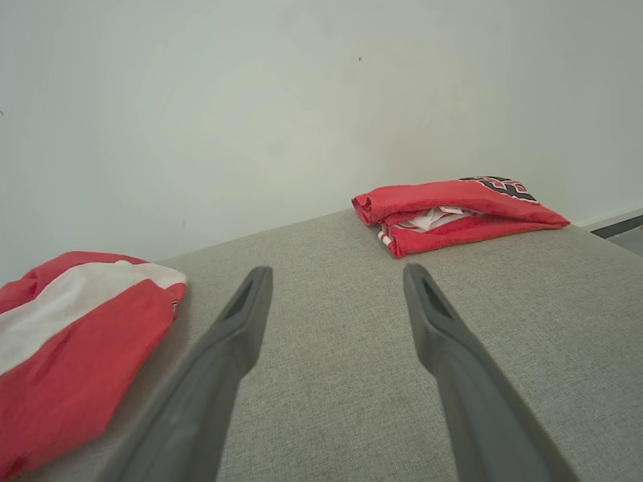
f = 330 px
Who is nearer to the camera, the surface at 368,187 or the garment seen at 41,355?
garment seen at 41,355
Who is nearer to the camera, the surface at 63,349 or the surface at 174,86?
surface at 63,349
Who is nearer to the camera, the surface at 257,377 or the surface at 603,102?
surface at 257,377
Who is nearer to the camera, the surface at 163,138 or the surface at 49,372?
surface at 49,372
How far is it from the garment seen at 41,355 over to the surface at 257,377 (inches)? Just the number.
5.4
